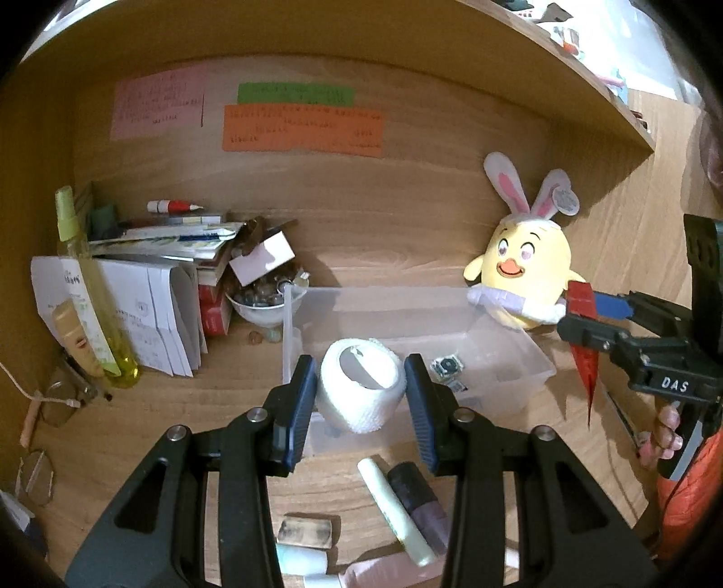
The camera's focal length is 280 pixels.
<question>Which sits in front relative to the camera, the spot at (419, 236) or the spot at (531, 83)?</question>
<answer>The spot at (531, 83)</answer>
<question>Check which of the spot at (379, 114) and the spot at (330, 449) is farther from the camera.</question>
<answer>The spot at (379, 114)</answer>
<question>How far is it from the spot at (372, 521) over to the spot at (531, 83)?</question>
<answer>47 cm</answer>
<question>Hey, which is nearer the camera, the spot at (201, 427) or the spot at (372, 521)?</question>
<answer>The spot at (372, 521)</answer>
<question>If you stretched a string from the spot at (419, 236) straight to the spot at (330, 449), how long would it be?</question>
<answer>33 cm</answer>
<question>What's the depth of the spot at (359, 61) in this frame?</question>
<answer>26 cm</answer>
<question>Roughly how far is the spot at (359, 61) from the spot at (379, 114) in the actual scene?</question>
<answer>8 cm</answer>
